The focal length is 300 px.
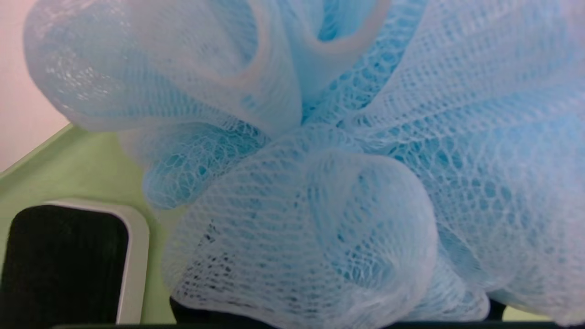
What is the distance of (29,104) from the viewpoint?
0.612ft

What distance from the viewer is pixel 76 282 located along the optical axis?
0.471 feet

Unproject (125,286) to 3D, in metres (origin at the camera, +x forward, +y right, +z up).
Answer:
(0.150, -0.086, -0.062)

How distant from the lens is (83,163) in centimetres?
17.9

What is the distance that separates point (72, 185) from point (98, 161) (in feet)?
0.071

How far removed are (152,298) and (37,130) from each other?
0.424 feet

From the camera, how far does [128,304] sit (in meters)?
0.155

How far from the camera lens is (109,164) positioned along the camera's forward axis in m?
0.178

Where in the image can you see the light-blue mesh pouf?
[347,150]

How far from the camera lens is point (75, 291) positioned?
0.470ft

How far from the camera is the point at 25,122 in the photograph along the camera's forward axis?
18.6cm

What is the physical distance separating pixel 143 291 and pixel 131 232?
1.78 inches

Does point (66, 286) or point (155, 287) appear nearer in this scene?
point (66, 286)

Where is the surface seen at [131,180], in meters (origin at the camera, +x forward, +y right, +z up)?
(0.177, -0.097, -0.008)

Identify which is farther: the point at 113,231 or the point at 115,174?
the point at 115,174

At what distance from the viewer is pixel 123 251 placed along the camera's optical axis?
0.485 feet

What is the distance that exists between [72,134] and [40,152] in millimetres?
21
